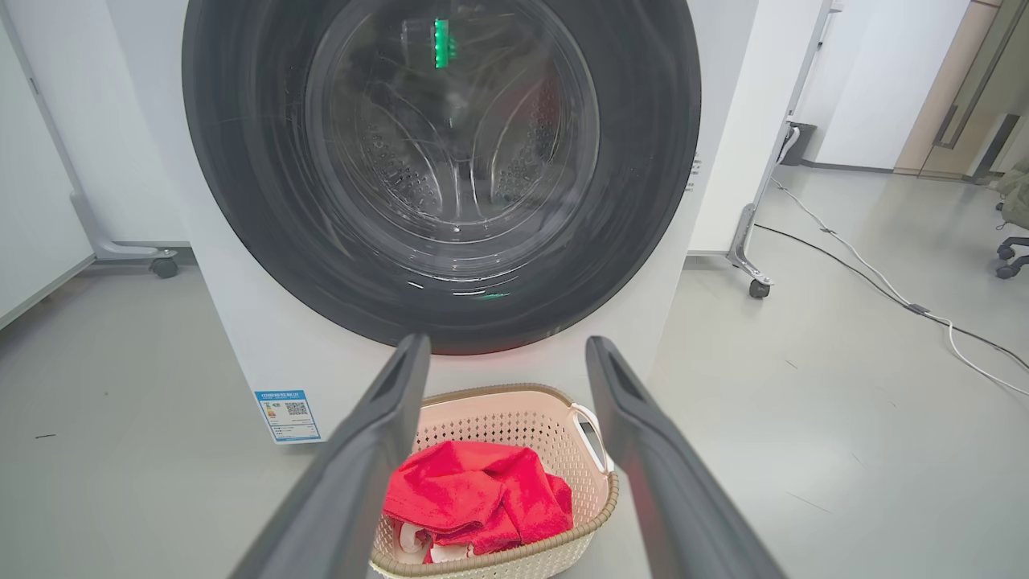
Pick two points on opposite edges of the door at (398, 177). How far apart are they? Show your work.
Physical size ≈ 46.9 cm
Edges: (205, 177), (686, 177)
Apparent size = 686 - 205 = 481 px
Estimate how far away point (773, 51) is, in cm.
95.8
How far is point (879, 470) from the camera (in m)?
0.645
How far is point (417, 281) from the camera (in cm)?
46.7
